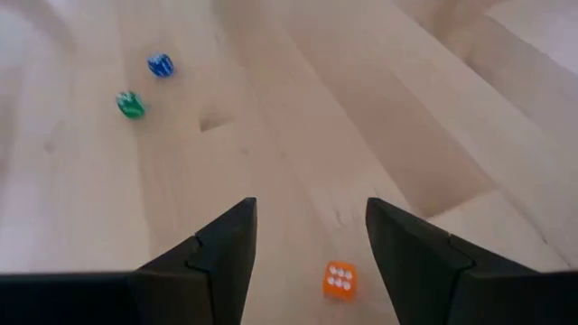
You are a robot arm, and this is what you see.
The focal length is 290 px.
[request] Looking from the camera, should the label 'the tiny blue die located at (161, 66) is on the right of the tiny orange die located at (340, 279)' be rejected?
[reply] yes
[request] Discarding the one that sits higher in the picture, which of the tiny green die located at (130, 105) or the tiny orange die located at (340, 279) is kept?
[reply] the tiny orange die
[request] Would the lens need a longer focus distance for the tiny orange die located at (340, 279) than for the tiny green die located at (130, 105)?
[reply] no
[request] If this photo were mirrored left-to-right, would the tiny green die located at (130, 105) appear on the left or right of the tiny orange die located at (340, 279)?
[reply] right
